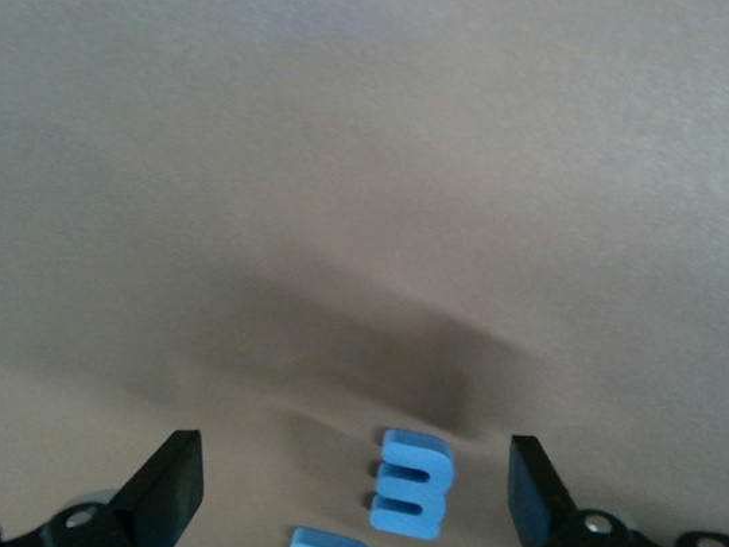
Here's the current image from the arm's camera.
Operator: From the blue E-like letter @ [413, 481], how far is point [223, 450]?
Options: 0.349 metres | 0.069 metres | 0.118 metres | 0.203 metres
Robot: 0.069 metres
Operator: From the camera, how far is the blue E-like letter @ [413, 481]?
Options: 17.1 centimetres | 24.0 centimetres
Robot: 17.1 centimetres
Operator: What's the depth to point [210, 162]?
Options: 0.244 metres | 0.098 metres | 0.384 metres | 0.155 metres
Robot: 0.155 metres
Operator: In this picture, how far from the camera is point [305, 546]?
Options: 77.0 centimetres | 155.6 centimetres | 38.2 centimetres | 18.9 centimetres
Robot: 18.9 centimetres
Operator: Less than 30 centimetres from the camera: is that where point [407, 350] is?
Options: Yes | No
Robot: Yes
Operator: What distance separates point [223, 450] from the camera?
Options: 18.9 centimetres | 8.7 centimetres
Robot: 18.9 centimetres
